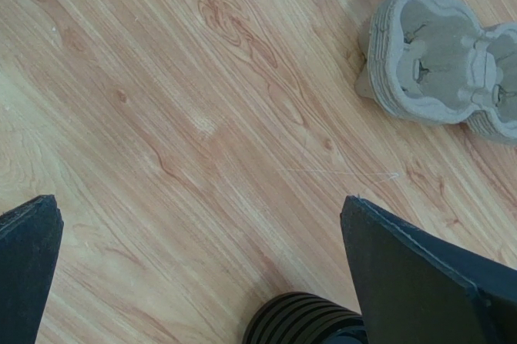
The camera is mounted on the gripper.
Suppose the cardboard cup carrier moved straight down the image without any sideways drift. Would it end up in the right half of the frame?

yes

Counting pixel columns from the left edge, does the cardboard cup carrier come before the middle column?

no

